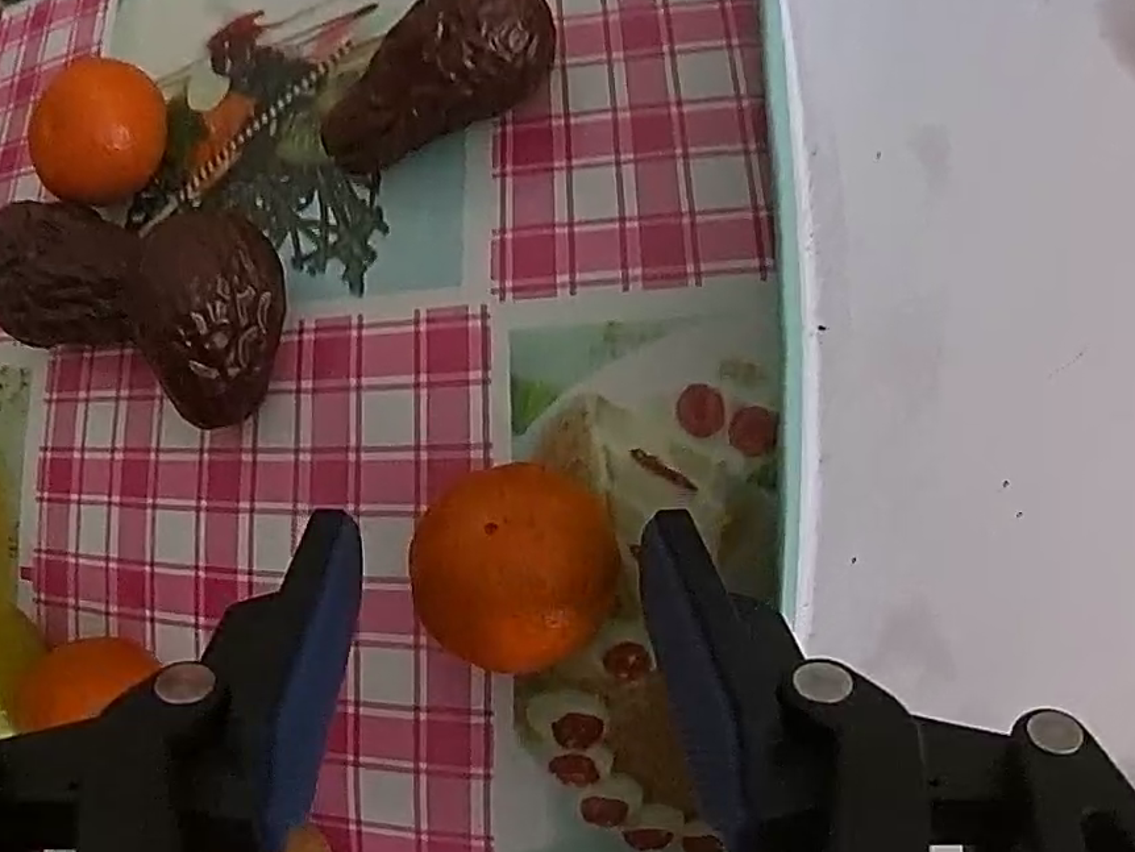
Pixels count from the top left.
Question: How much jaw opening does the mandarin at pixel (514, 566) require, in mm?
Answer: 35 mm

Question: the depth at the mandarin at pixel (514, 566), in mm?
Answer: 121 mm

